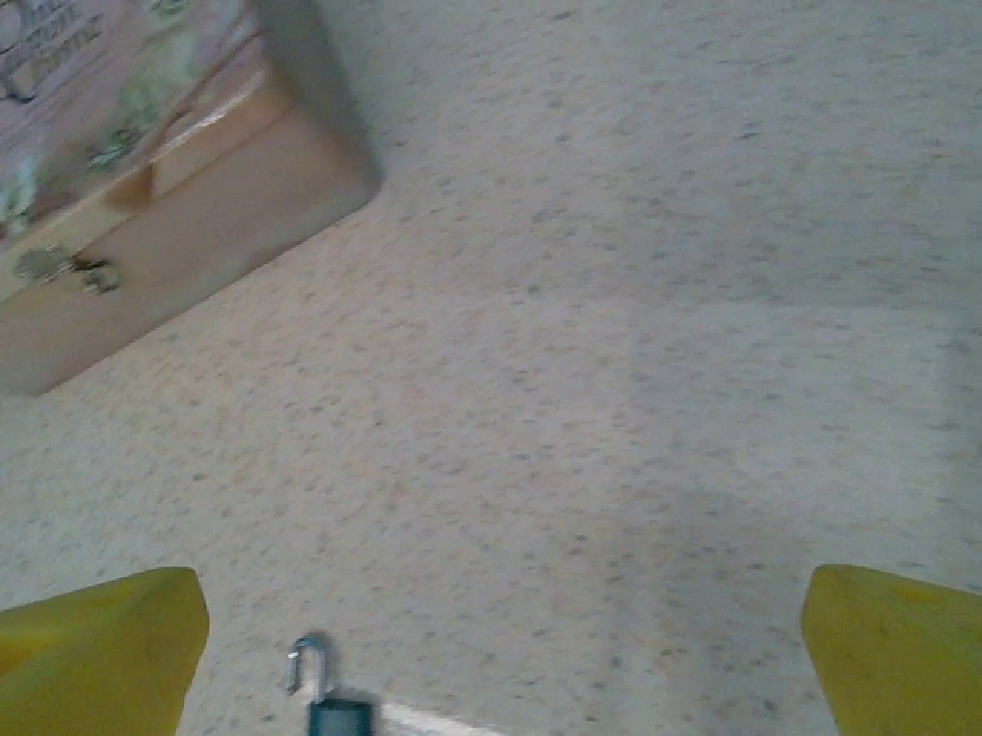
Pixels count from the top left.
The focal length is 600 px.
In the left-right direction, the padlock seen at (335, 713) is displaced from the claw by 6.4cm to the left.
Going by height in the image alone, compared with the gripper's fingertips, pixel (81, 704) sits lower.
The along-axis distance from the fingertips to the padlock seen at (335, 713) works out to 8.2cm.
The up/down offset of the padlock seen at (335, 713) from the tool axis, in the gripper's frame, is 15.0cm down.
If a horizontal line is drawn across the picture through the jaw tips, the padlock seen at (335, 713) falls below it.
